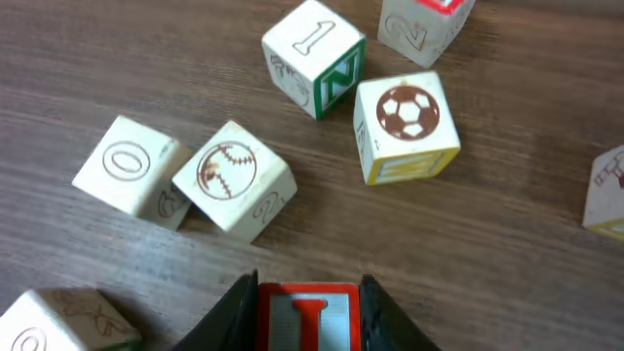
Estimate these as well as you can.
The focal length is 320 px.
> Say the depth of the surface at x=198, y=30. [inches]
Roughly 7.0 in.
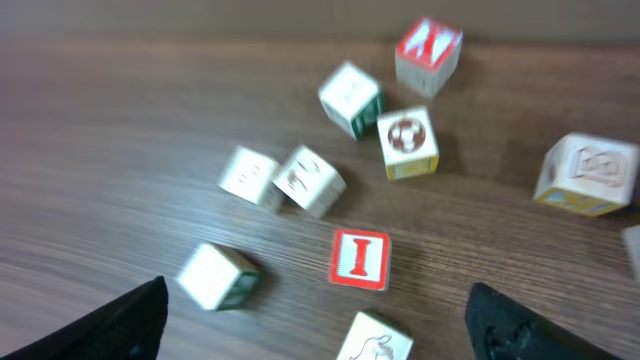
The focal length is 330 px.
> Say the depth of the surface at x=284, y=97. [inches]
Roughly 10.5 in.
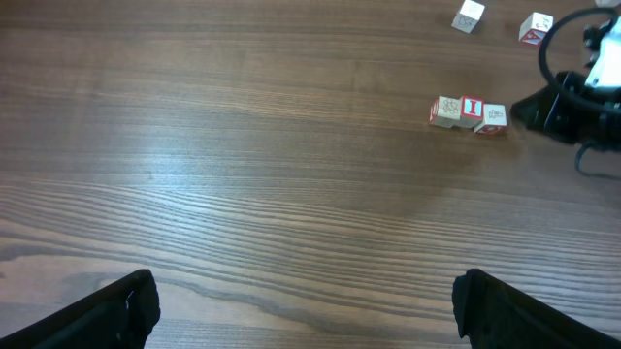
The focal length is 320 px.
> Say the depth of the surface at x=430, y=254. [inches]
Roughly 15.4 in.
